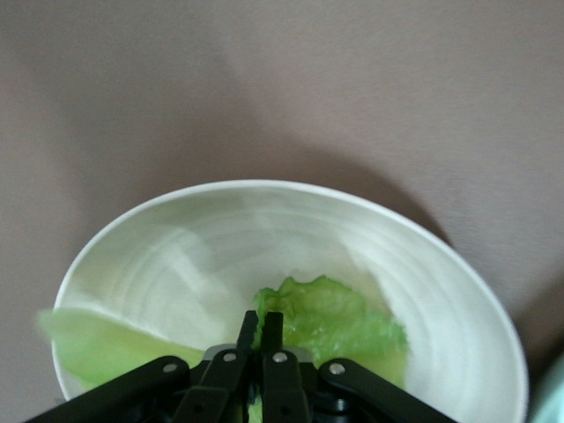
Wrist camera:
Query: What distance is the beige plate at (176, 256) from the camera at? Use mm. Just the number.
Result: 163
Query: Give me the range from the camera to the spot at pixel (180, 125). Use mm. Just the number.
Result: 152
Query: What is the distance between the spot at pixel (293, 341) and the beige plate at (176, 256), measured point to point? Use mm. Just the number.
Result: 68
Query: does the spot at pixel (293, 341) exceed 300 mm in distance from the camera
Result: no
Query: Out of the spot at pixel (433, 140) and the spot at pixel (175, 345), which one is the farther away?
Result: spot at pixel (175, 345)
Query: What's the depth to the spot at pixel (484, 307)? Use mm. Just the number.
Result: 138
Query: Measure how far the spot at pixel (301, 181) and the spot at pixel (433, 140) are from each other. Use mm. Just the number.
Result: 58
